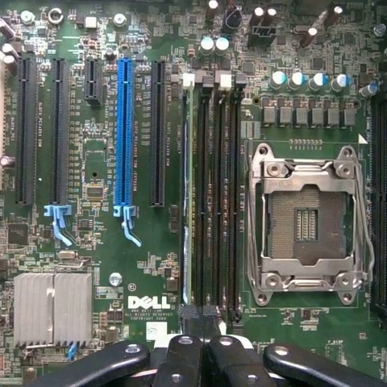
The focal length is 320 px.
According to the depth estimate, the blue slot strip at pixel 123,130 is 196 mm from the camera.
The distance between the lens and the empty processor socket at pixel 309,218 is 207 mm.
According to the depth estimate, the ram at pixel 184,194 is 202 mm from the camera.
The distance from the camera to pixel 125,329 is 200 mm.
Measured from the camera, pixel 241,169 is 207 mm away.
